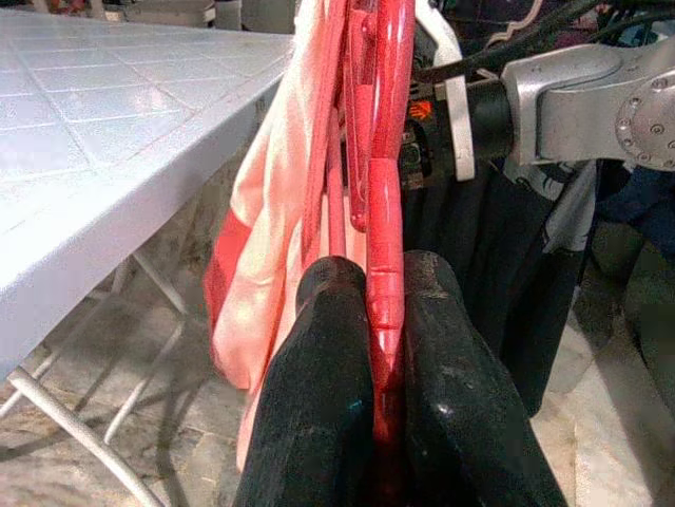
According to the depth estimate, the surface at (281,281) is 17.5 cm from the camera.
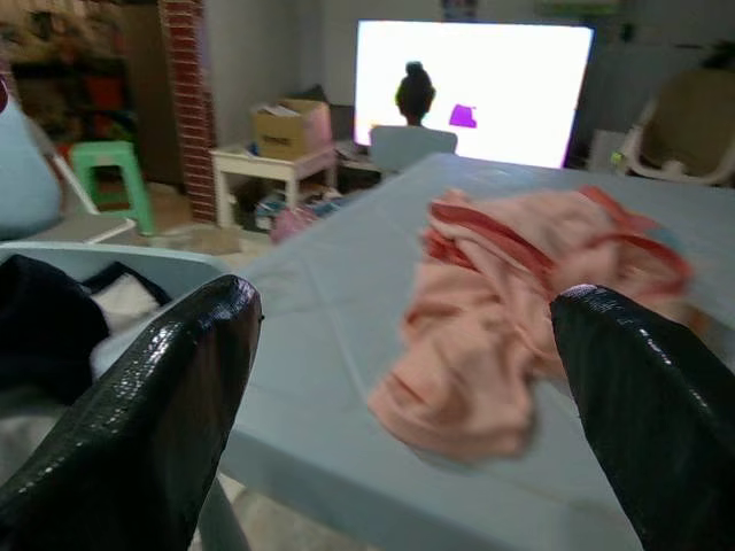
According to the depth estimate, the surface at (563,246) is 31.3 cm from the camera.
